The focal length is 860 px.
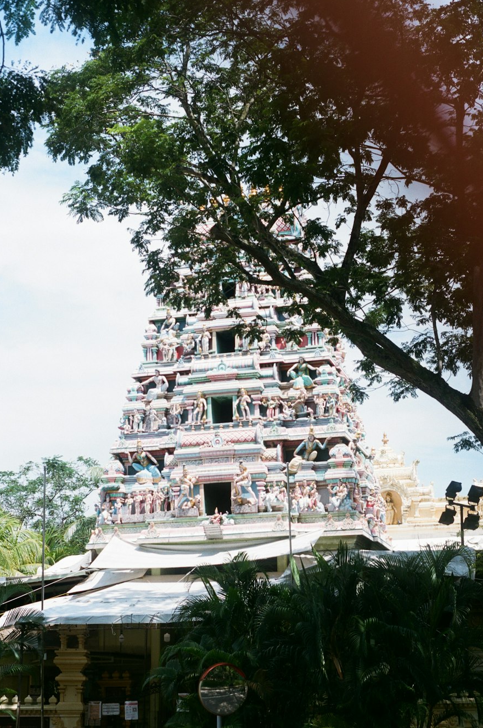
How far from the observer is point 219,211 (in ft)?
42.9

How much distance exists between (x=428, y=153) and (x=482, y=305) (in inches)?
76.2

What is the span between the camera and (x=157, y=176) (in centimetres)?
1138

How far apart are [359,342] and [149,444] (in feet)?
41.4

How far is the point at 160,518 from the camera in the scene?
20719 mm

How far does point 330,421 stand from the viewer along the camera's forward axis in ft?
70.2

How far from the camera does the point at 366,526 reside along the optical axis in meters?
20.0

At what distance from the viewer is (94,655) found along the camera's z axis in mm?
18284

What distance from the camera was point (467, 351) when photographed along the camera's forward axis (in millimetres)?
12729

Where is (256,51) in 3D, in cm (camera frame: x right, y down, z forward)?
(19, -404, 1102)

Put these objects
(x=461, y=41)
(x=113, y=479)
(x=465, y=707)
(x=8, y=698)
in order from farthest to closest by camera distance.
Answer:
(x=113, y=479) → (x=8, y=698) → (x=465, y=707) → (x=461, y=41)

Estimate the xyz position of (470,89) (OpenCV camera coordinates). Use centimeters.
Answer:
(271, -325, 1008)

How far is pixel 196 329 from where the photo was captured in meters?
23.4

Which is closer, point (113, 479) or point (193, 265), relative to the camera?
point (193, 265)

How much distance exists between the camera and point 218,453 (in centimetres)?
2131

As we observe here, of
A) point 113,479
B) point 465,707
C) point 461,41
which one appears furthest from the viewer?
point 113,479

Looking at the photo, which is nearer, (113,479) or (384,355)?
(384,355)

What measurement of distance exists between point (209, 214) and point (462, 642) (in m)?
6.44

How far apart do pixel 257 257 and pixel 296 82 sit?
7.55 ft

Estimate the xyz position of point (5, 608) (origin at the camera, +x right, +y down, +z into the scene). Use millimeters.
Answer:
(-4632, 4787, 17021)

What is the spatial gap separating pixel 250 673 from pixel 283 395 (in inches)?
451

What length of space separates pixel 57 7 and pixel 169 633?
1350 cm
